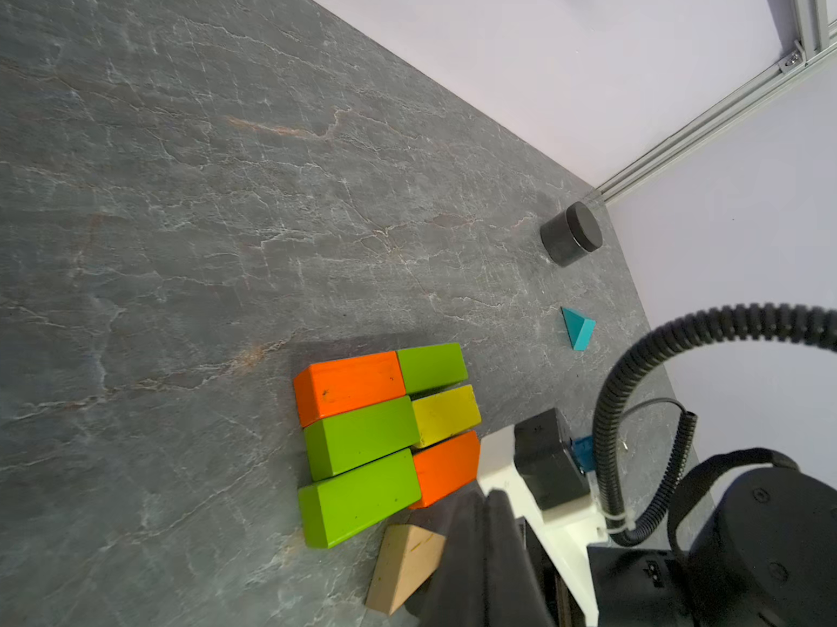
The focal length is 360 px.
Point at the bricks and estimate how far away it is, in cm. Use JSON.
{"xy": [362, 435], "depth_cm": 21.5}
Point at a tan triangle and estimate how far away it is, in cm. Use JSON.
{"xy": [403, 565], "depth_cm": 20.5}
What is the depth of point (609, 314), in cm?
59.4
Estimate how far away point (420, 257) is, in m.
0.35
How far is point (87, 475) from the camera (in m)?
0.16
